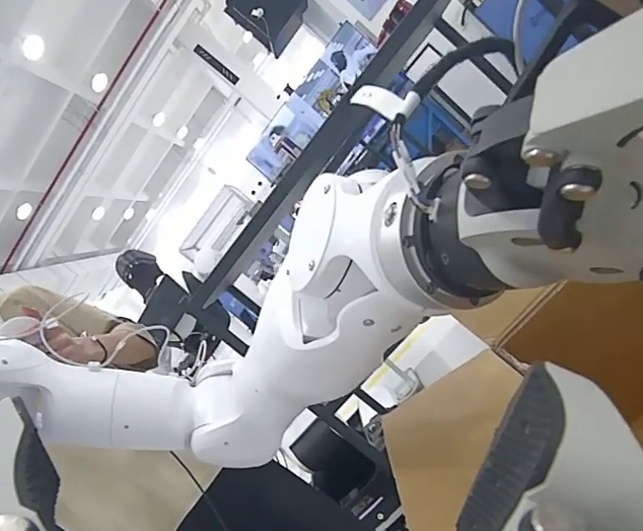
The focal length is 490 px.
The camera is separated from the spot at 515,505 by 3.1 in.
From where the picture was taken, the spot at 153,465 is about 34.0 in away.
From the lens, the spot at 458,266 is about 9.1 in away.
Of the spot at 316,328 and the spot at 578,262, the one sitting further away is the spot at 316,328.
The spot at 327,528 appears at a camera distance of 39.1 in.
